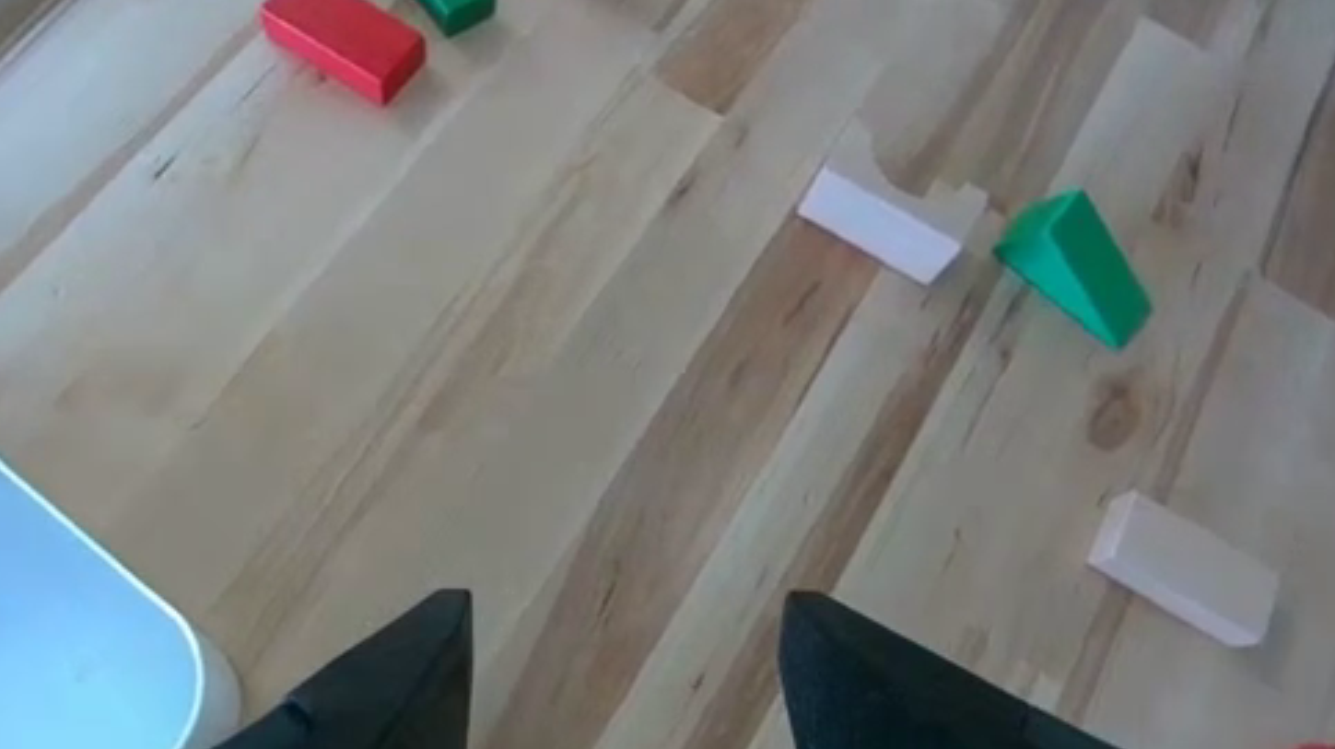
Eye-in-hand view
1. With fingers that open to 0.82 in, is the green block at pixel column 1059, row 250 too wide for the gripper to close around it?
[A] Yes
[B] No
[A] Yes
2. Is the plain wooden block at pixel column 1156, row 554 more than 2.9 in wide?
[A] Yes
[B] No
[B] No
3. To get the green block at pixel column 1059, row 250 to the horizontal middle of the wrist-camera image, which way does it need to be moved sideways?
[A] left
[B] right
[A] left
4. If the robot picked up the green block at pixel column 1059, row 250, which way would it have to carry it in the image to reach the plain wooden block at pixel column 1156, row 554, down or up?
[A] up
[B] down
[B] down
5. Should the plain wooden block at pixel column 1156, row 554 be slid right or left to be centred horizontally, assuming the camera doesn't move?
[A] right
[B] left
[B] left
